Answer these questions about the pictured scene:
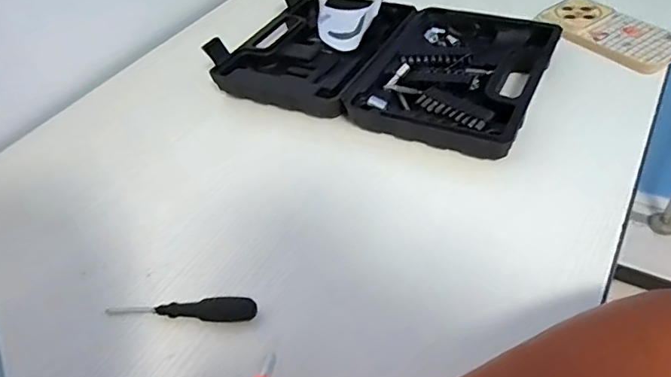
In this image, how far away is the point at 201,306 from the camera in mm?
367

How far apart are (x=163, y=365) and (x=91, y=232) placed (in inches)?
6.29

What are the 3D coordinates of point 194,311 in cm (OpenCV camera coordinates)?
(-10.1, 8.9, 36.8)

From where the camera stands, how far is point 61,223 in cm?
44.7

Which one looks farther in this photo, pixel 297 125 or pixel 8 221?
pixel 297 125

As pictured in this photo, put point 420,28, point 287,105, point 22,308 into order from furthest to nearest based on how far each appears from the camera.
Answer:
point 420,28, point 287,105, point 22,308

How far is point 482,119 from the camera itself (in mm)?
431

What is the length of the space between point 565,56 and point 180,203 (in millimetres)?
445

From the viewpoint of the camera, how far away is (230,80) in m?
0.543

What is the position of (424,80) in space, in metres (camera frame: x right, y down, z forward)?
(0.092, -0.110, 0.494)

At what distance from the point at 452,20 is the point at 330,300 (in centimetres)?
38.1

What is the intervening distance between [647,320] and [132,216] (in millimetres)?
414

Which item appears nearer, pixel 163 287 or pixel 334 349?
pixel 334 349

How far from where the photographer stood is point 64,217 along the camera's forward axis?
452 millimetres

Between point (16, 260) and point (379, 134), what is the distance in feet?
1.055

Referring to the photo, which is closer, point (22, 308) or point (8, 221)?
point (22, 308)

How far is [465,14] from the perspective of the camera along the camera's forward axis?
565mm

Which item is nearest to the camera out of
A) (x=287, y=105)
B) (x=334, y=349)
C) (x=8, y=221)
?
(x=334, y=349)

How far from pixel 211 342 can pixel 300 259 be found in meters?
0.089

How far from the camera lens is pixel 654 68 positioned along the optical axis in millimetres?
482

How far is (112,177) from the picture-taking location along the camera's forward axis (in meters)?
0.487

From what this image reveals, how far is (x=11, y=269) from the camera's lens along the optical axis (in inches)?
16.02

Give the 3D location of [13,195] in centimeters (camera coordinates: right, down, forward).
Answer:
(-27.8, 0.5, 45.2)
